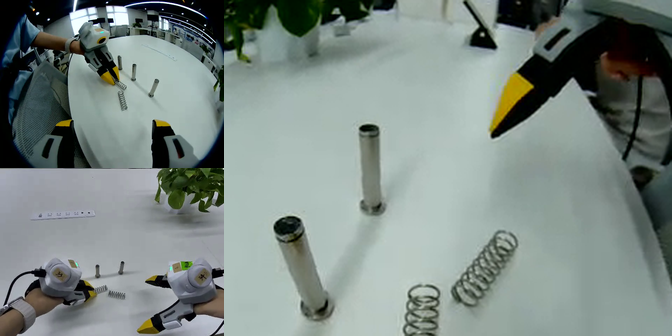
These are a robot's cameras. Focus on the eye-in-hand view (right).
Q1. From where this photo was taken, how far away is the spring near (422,330), in cm?
A1. 12.8 cm

Q2. what is distance of point (331,280) to the camera
(in cm)
A2. 14.5 cm

Q3. camera to point (459,282) distance pls
(in cm)
A3. 14.6 cm

Q4. Compared to point (303,240), how much farther from the lens is point (225,149), in cm?
A4. 14.2 cm

Q5. what depth is point (417,156) at
(in cm)
A5. 26.0 cm

Q6. Which sits closer to the camera, point (316,30) or point (558,47), in this frame?
A6. point (558,47)

